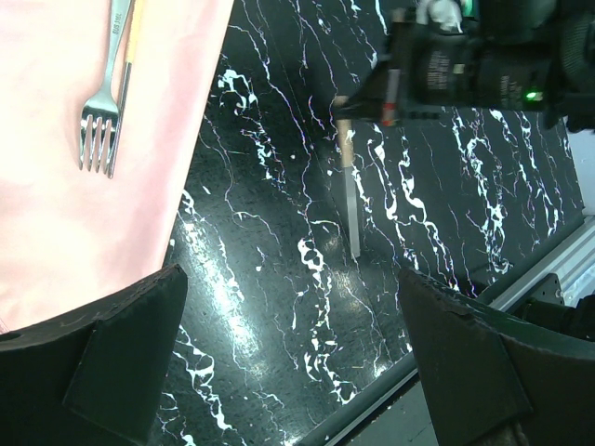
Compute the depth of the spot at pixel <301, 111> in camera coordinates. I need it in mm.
Roughly 401 millimeters.
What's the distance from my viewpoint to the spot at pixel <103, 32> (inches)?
About 12.2 inches from the camera.
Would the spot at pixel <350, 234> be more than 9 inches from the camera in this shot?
yep
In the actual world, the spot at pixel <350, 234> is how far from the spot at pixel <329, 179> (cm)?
That's roughly 6.9 centimeters.
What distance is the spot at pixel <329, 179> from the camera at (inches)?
About 16.4 inches.
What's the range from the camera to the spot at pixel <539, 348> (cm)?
Roughly 6.8 centimeters.
